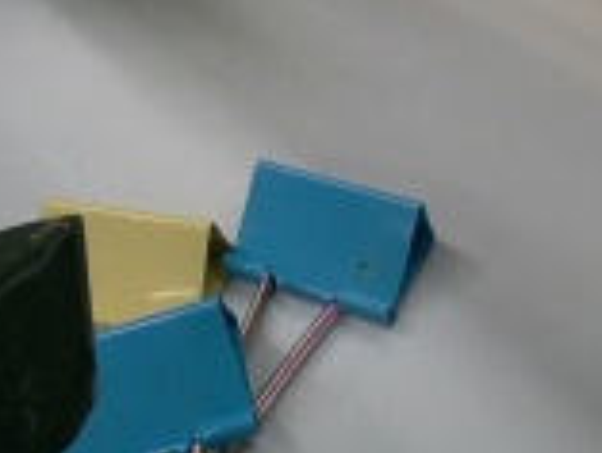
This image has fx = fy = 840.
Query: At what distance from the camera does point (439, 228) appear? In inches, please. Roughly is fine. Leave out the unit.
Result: 8
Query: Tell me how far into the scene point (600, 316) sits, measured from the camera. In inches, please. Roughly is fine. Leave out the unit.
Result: 7
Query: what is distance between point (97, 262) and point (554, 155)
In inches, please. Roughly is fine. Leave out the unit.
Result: 4
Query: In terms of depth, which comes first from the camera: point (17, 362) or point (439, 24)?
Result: point (17, 362)
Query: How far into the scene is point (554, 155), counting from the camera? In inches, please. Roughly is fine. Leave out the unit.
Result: 8
